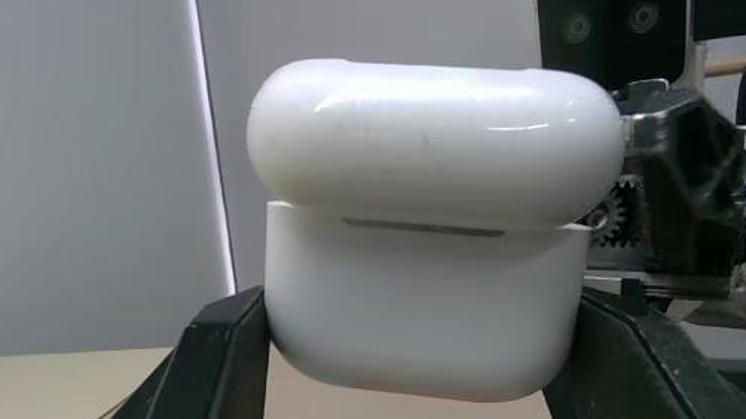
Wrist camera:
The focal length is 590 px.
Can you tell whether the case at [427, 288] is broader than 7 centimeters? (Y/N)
N

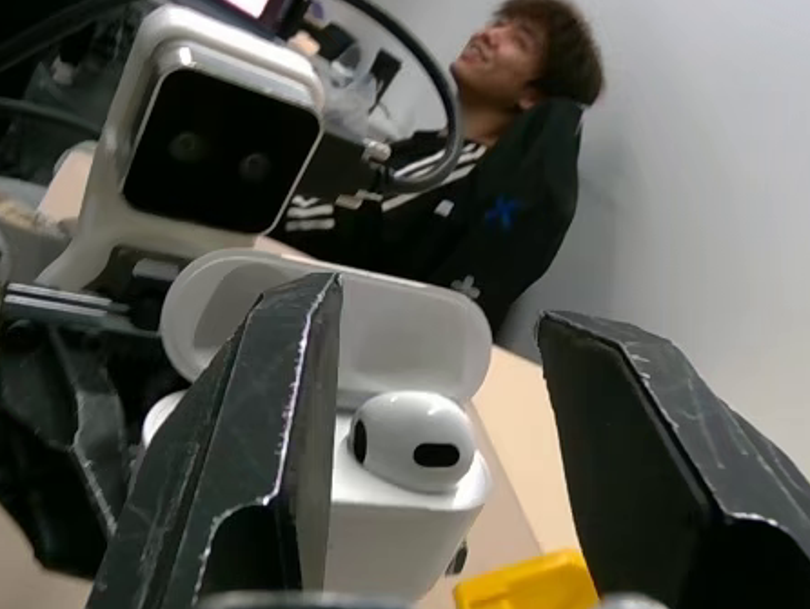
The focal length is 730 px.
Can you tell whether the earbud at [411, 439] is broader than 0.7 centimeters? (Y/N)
Y

